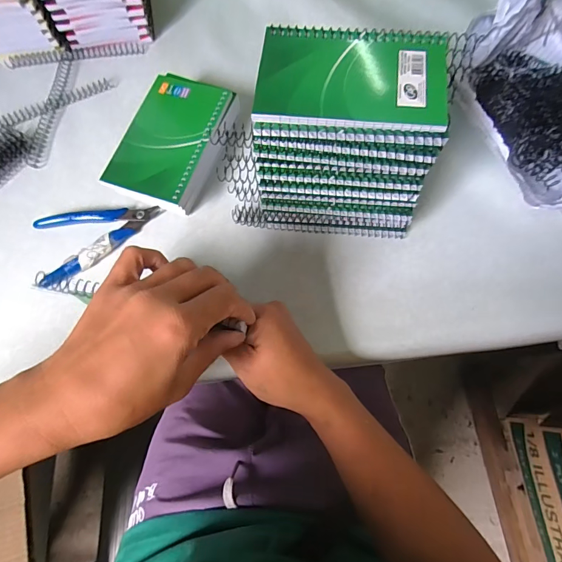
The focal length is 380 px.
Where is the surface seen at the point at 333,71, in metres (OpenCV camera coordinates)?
(0.037, -0.147, 0.265)

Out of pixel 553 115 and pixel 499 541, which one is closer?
pixel 553 115

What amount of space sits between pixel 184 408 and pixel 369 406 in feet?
0.78

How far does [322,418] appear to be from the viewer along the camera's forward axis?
0.28 meters

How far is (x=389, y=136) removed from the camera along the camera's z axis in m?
0.26

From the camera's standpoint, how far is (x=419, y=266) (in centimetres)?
34.9

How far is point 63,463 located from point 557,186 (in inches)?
48.68

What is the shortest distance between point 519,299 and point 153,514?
0.42 meters

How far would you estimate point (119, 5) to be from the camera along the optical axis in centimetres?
40.5

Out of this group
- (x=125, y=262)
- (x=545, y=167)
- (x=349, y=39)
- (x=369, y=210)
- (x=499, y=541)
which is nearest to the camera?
(x=125, y=262)

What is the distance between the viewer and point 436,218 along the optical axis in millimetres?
364

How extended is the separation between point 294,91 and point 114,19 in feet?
0.96

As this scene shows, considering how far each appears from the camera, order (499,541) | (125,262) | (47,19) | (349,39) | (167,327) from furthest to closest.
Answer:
1. (499,541)
2. (47,19)
3. (349,39)
4. (125,262)
5. (167,327)

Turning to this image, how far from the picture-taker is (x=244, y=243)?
1.206 ft

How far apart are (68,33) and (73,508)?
1134 mm

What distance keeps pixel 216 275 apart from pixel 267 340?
63mm

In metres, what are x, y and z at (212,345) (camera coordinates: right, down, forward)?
(-0.044, 0.041, 0.240)

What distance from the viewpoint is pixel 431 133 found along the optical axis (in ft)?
0.82

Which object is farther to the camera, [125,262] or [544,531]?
[544,531]

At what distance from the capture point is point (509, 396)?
89.6 centimetres

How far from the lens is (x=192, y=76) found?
0.43 m

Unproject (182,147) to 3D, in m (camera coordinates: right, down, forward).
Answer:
(-0.093, -0.126, 0.357)

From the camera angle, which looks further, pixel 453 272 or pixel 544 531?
pixel 544 531
